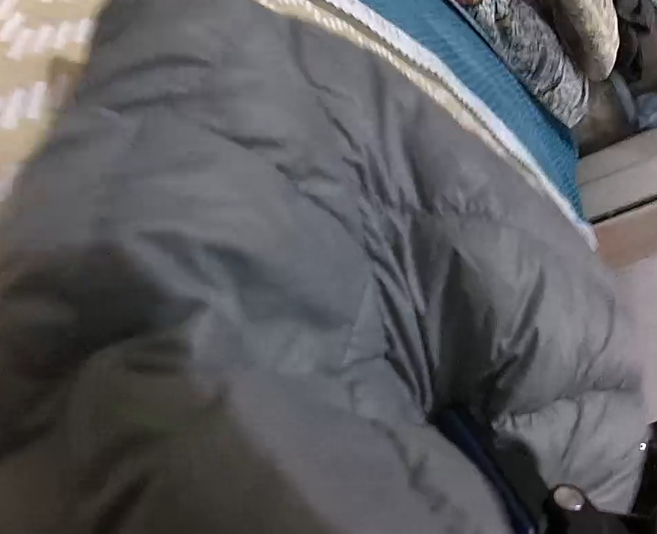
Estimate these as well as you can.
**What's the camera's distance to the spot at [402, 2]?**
About 401 millimeters.

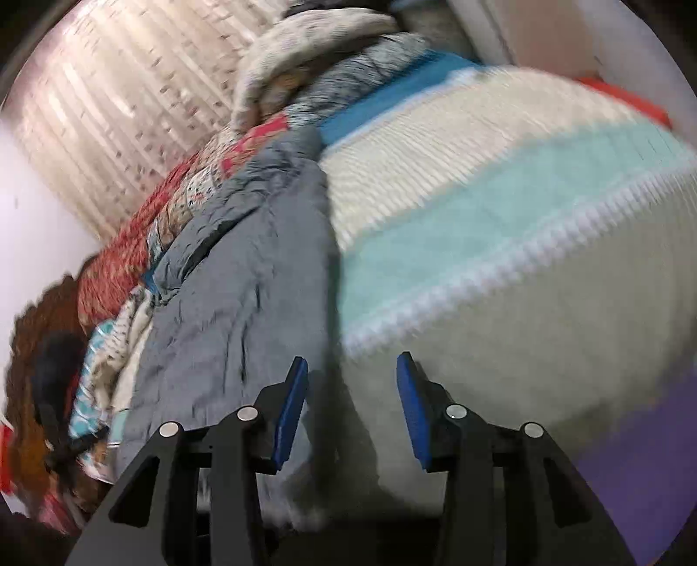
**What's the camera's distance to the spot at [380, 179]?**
About 244 millimeters.

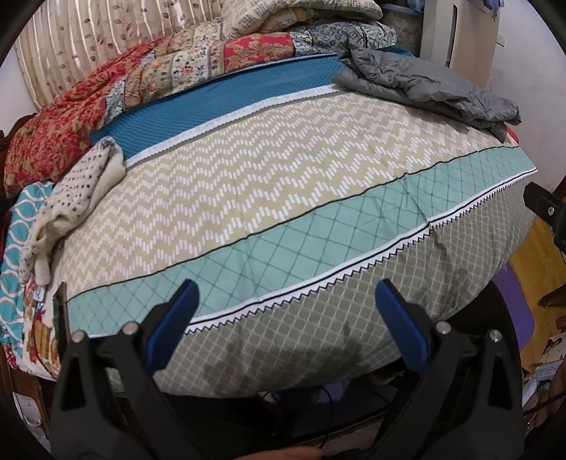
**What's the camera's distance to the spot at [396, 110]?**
About 365 millimeters.

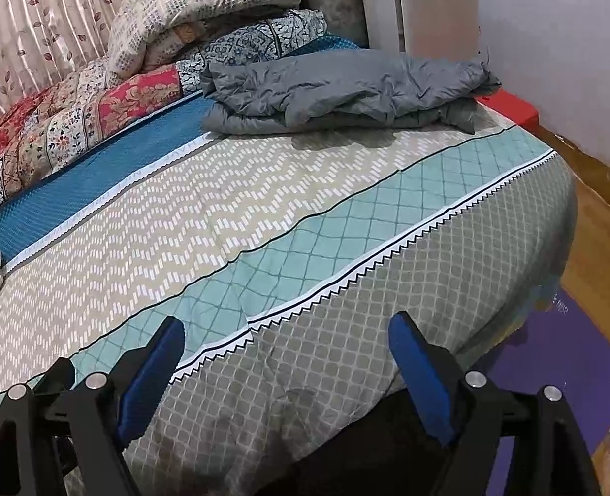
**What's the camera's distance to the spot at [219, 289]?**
About 289 millimeters.

